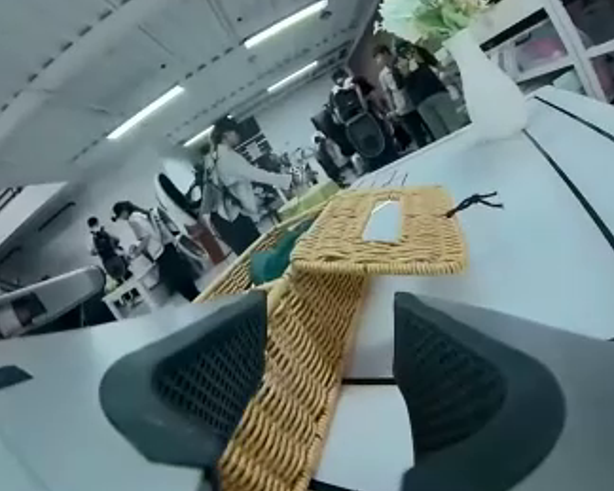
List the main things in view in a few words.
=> Wicker basket, white vase with flowers, people, ceiling lights
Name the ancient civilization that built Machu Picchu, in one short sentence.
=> The Inca built Machu Picchu.
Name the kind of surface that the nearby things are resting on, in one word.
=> Table
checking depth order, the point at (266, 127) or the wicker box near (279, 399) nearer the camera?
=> the wicker box near (279, 399)
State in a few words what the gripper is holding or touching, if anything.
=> Nothing clearly; its open jaws are around a wicker basket
